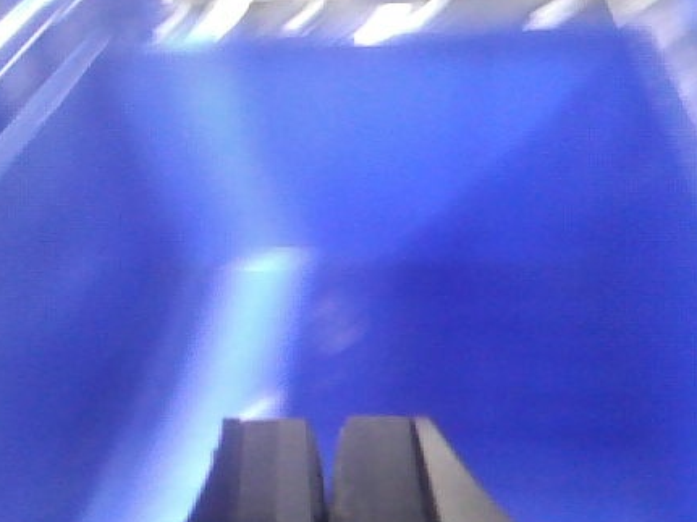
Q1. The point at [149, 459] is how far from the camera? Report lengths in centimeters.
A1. 44.9 cm

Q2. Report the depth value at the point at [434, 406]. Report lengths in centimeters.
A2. 47.3 cm

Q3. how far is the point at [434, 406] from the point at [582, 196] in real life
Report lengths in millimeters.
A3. 177 mm

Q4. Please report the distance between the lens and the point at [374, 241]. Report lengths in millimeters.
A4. 568 mm

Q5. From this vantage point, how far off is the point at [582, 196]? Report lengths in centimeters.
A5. 53.5 cm

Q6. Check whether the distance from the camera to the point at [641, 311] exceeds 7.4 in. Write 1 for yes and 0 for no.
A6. 1

